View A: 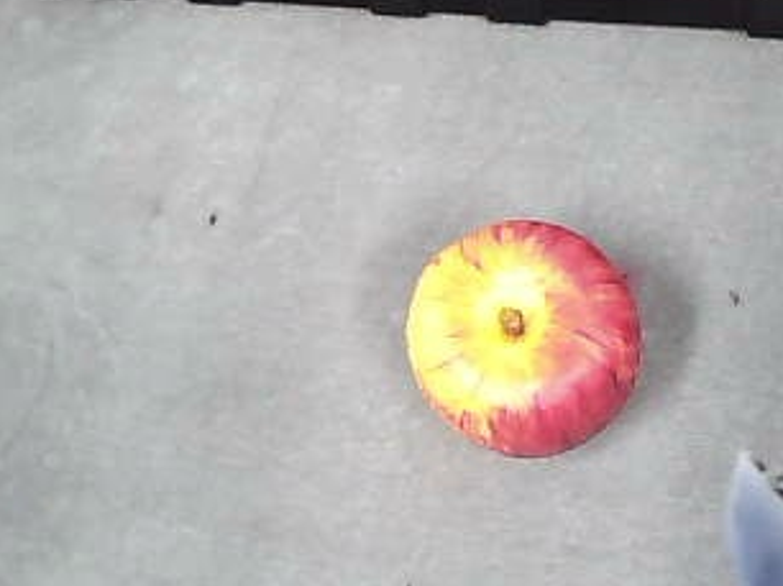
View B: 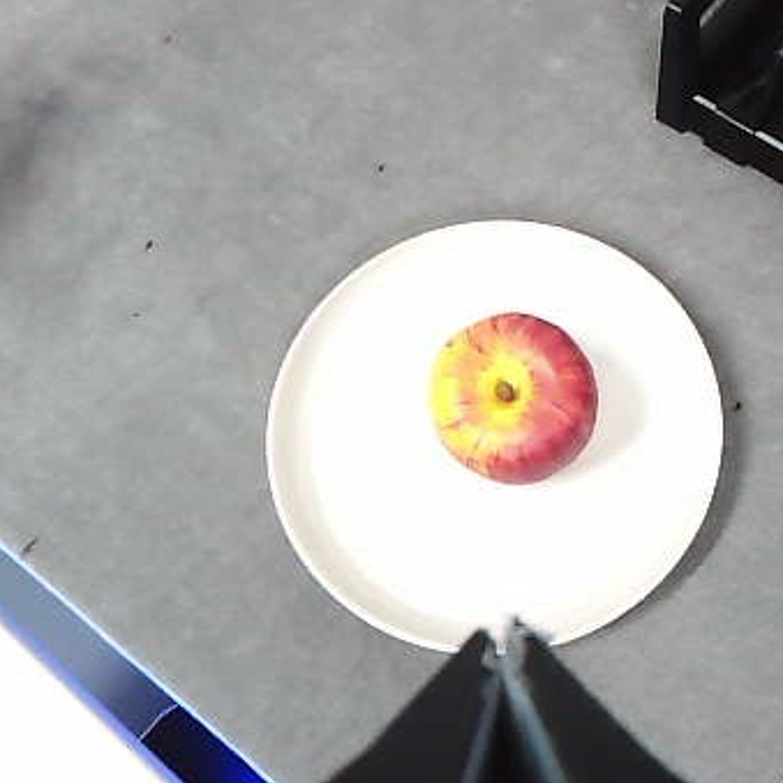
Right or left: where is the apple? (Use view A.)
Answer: right
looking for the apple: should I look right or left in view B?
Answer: right
